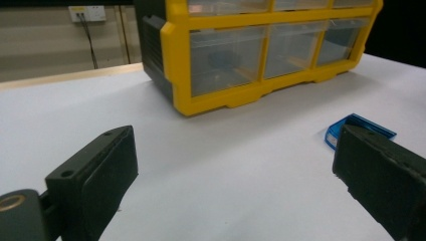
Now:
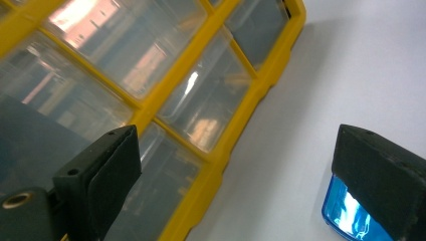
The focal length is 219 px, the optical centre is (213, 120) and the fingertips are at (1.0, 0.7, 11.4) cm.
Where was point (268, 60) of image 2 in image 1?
[322, 67]
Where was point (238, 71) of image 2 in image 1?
[303, 58]
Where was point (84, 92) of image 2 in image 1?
out of view
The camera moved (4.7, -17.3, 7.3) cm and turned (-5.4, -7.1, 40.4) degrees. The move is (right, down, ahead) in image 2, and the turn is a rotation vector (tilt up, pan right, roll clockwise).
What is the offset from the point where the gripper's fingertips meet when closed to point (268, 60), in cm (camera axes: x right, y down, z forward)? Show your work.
Same point in image 1: (322, 67)
Lens distortion: small
Corrected for the turn = (322, 67) rotated by (5.4, 7.1, -40.4) degrees = (285, -32)
Parallax in y = -32 − 60 = -92 px
Pixels from centre = -32 − 120 = -152 px
Depth = (focal length × move down − pixels from centre × move ahead) / parallax = (219 × (-17.3) − (-152) × 7.3) / (-92) = (-3788.7 − (-1109.6)) / (-92) = -2679.1 / (-92) = 29.1 cm
Right of the camera = (x − centre x) × depth / focal length = (268 − 213) × 29.1 / 219 = 7.3 cm
Down from the camera = (y − centre y) × depth / focal length = (60 − 120) × 29.1 / 219 = -8.0 cm
Offset = (right, down, depth) − fingertips = (7.3, -8.0, 29.1) − (1.0, 0.7, 11.4) = (6.3, -8.7, 17.7) cm
If I closed now, would that point be between the fingertips? no
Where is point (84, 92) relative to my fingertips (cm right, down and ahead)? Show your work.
Same point in image 1: out of view, so can't triangulate
Estimated depth ≈ 15.7 cm
Right of the camera = (x − centre x) × depth / focal length = (84 − 213) × 15.7 / 219 = -9.2 cm
Down from the camera = (y − centre y) × depth / focal length = (92 − 120) × 15.7 / 219 = -2.0 cm
Offset = (right, down, depth) − fingertips = (-9.2, -2.0, 15.7) − (1.0, 0.7, 11.4) = (-10.2, -2.7, 4.3) cm
If I closed now, would that point be between the fingertips? no
